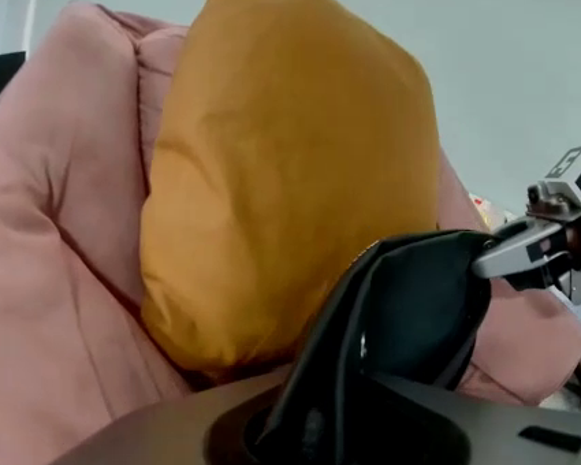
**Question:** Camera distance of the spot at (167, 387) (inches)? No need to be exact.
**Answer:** 5 inches or so.

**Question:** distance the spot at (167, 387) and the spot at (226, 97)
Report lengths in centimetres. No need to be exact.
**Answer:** Straight line: 23 centimetres.

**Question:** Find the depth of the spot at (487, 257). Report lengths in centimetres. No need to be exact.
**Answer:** Around 14 centimetres.

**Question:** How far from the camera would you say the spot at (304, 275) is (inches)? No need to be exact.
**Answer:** About 7 inches from the camera.

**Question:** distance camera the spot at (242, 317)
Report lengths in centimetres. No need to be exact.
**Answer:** I'd estimate 16 centimetres.

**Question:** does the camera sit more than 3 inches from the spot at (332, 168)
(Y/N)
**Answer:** Y

